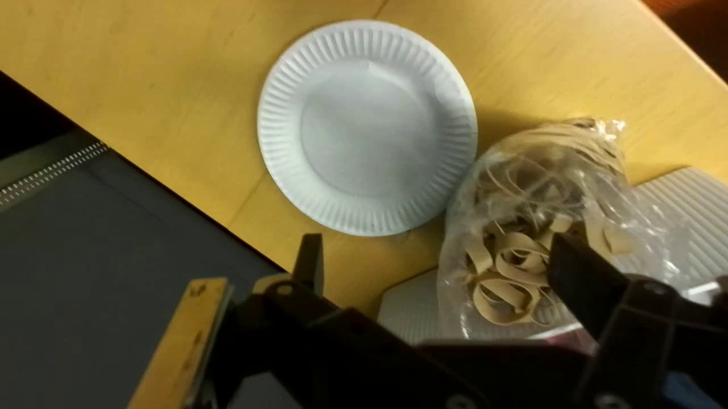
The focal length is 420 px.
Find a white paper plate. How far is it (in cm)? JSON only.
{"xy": [367, 125], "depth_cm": 43.5}
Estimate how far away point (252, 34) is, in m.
0.415
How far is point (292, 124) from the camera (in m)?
0.446
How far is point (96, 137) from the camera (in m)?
0.511
